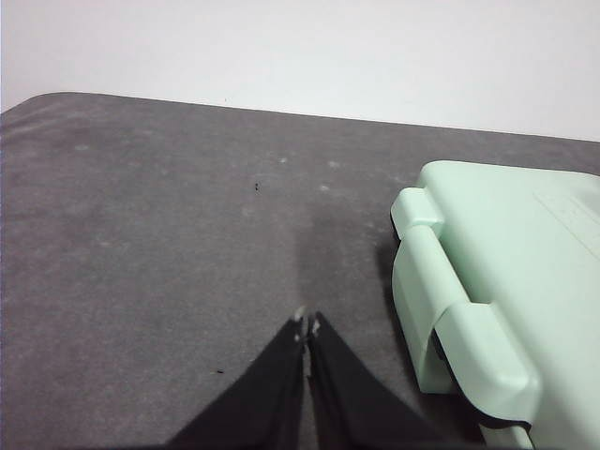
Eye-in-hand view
please estimate depth for the surface at (548,310)
In centimetres, please. Round it.
Answer: about 20 cm
Of the surface at (406,271) and the surface at (496,112), is the latter farther from the camera?
Answer: yes
From the camera, how far is the surface at (230,60)? In centimetres, please. Round it.
Answer: about 65 cm
The surface at (446,349) — depth? In centimetres, please. Round it.
Answer: about 20 cm
distance from camera to the surface at (438,183)? In centimetres, please. Round it.
Answer: about 31 cm
